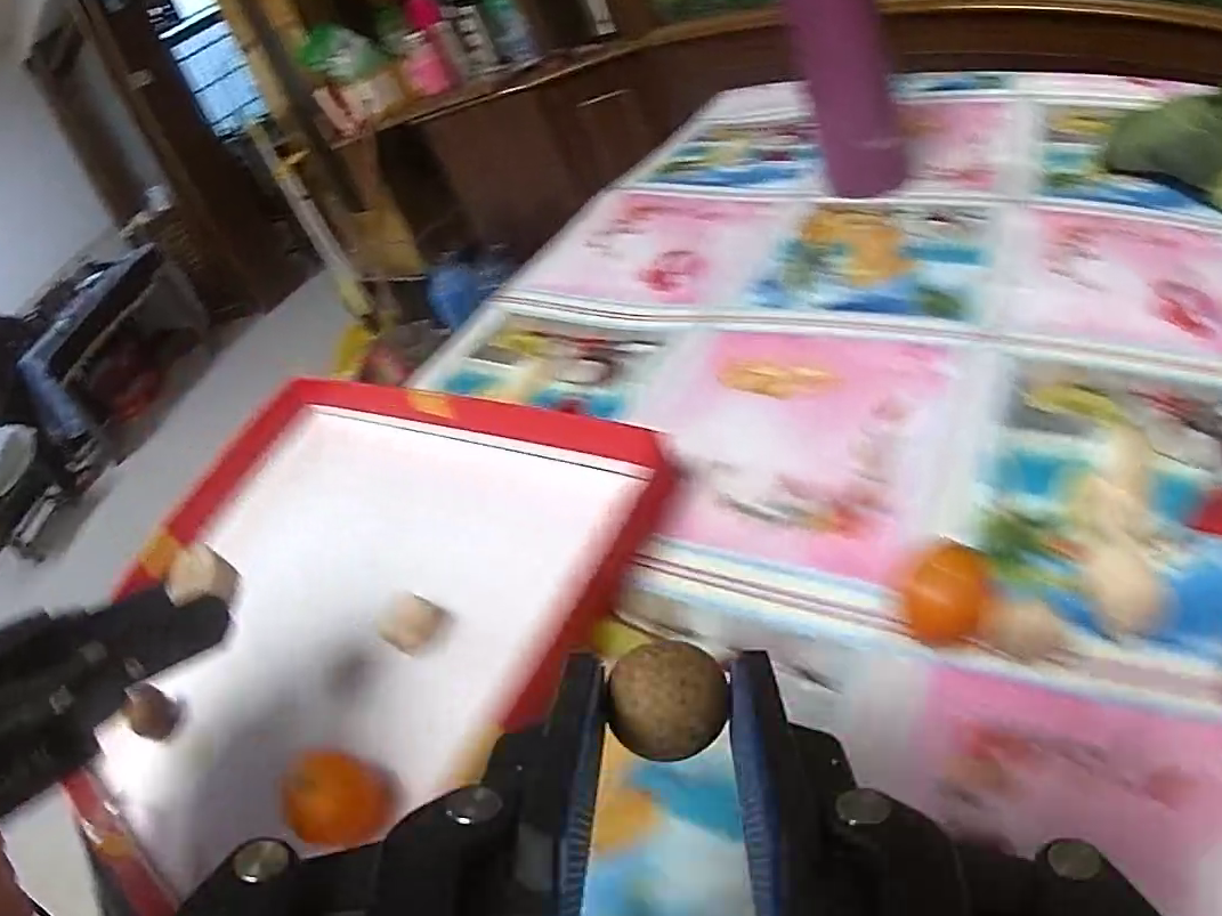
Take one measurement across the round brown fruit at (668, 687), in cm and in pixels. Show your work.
True size ≈ 2.1 cm
Edges: (668, 640), (668, 761)
Size in the image = 761 - 640 = 121 px
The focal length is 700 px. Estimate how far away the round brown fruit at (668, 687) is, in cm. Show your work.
Depth = focal length * true size / size in the image = 700 * 2.1 / 121 = 12.1 cm
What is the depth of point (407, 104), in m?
1.593
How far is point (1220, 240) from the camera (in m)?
0.281
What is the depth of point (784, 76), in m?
1.177
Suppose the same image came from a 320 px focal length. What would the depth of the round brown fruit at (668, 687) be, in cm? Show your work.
Depth = focal length * true size / size in the image = 320 * 2.1 / 121 = 5.6 cm
